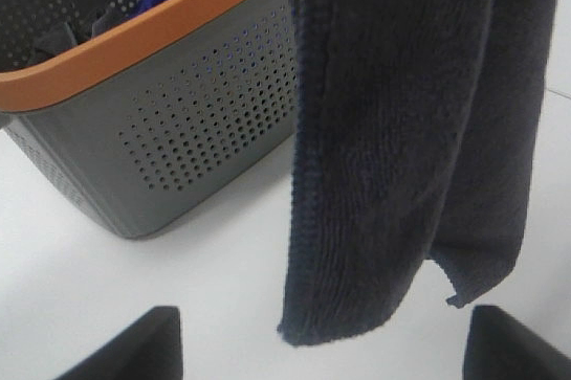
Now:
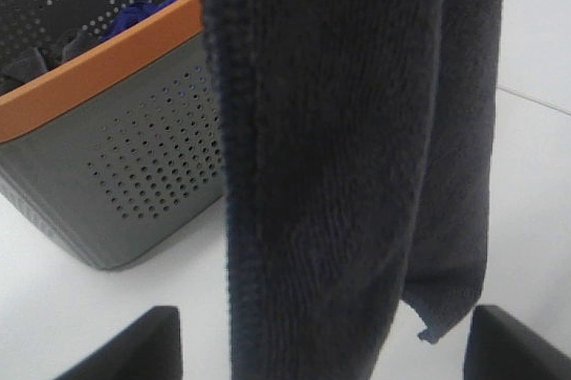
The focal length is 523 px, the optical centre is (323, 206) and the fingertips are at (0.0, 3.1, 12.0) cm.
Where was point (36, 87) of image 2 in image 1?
[74, 56]
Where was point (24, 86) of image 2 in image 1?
[61, 55]
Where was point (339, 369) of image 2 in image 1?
[377, 280]
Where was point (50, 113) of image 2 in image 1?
[86, 82]
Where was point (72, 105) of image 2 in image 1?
[107, 75]
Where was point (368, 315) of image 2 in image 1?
[405, 241]
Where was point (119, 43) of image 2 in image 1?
[159, 14]
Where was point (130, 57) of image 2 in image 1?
[164, 30]
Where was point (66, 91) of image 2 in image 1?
[103, 61]
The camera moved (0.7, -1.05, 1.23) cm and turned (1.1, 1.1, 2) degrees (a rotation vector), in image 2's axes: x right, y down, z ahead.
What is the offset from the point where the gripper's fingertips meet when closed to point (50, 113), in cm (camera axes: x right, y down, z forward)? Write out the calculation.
Match in image 1: (86, 82)
Lens distortion: small
Corrected for the turn = (86, 82) rotated by (-1.1, -1.1, -2) degrees = (71, 100)
Parallax in x = 71 - 50 = 21 px
Pixels from centre = 71 - 323 = -252 px
Depth = (focal length × move right - pixels from centre × move ahead) / parallax = (523 × 0.7 - (-252) × 1.23) / 21 = (366.1 - (-309.96)) / 21 = 676.06 / 21 = 32.2 cm
Right of the camera ≈ -16.6 cm
Down from the camera ≈ -5.7 cm
From the fingertips = (right, down, depth) - fingertips = (-16.6, -5.7, 32.2) - (0.0, 3.1, 12.0) = (-16.6, -8.8, 20.2) cm
Between the fingers? no
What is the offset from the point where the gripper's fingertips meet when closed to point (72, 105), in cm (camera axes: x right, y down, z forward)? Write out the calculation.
Match in image 1: (107, 75)
Lens distortion: small
Corrected for the turn = (107, 75) rotated by (-1.1, -1.1, -2) degrees = (92, 92)
Parallax in x = 92 - 72 = 20 px
Pixels from centre = 92 - 323 = -231 px
Depth = (focal length × move right - pixels from centre × move ahead) / parallax = (523 × 0.7 - (-231) × 1.23) / 20 = (366.1 - (-284.13)) / 20 = 650.23 / 20 = 32.5 cm
Right of the camera ≈ -15.4 cm
Down from the camera ≈ -6.3 cm
From the fingertips = (right, down, depth) - fingertips = (-15.4, -6.3, 32.5) - (0.0, 3.1, 12.0) = (-15.4, -9.4, 20.5) cm
Between the fingers? no
